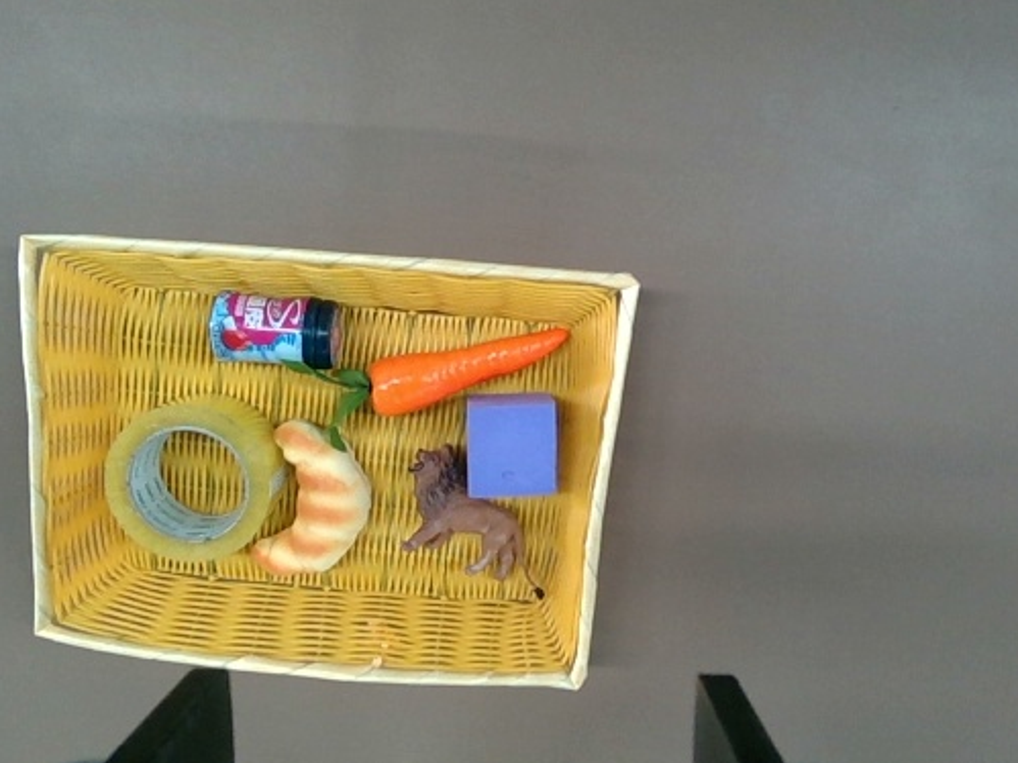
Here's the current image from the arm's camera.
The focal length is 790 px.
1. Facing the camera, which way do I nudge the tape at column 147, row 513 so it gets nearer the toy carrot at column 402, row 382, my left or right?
Left
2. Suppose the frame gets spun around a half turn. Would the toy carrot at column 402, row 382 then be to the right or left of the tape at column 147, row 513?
Left
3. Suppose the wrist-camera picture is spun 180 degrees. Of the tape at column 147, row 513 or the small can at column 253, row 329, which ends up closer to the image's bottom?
The small can
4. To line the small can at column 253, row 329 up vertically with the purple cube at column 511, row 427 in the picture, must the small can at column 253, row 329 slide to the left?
No
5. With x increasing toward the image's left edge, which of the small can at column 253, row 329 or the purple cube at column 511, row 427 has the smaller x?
The purple cube
